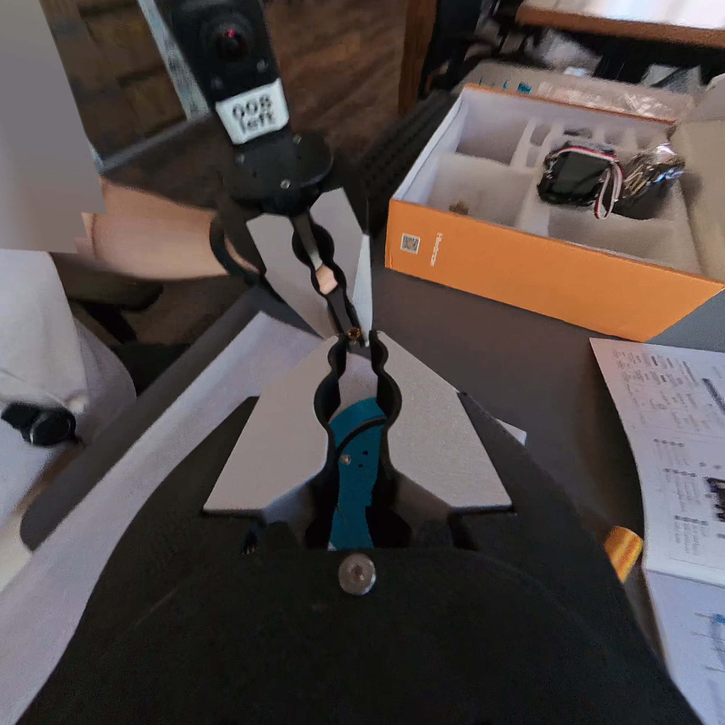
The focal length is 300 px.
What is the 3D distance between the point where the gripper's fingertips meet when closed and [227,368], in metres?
0.181

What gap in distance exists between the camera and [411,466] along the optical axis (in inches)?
2.86

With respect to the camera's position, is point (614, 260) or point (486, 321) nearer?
point (614, 260)

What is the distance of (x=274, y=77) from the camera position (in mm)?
170

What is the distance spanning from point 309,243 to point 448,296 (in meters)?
0.184

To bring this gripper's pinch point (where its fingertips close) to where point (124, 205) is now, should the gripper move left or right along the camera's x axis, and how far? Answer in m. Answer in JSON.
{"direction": "left", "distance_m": 0.257}

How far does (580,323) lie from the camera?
0.320 meters

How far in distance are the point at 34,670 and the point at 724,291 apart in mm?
687

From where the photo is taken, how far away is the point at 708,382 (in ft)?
0.915

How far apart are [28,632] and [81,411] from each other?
0.499ft

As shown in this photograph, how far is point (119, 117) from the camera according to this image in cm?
182.5

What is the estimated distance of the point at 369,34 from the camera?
339.5cm

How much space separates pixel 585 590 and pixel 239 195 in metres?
0.229

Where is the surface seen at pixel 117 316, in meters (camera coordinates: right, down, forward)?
(-0.473, -0.089, 0.587)

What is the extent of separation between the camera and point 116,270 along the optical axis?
1.176ft

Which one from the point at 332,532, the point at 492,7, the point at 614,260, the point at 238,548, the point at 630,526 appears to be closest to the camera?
the point at 238,548

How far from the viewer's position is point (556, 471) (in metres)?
0.245

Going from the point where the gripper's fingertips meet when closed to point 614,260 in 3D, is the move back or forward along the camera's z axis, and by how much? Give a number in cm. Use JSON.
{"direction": "forward", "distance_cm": 10.3}

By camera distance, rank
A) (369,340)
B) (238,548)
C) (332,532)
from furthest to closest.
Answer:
(332,532) > (369,340) > (238,548)

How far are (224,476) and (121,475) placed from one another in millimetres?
228

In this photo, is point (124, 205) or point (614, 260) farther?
point (124, 205)

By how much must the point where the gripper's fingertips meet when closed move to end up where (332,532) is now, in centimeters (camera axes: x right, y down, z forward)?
(-1.7, 12.1, 4.1)

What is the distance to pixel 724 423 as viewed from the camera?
0.253 meters

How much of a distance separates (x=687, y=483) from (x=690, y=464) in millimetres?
17

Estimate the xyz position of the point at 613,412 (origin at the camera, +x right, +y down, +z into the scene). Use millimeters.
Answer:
(225, 45, 273)

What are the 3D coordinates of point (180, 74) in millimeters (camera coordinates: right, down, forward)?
(-1212, -1922, 2028)
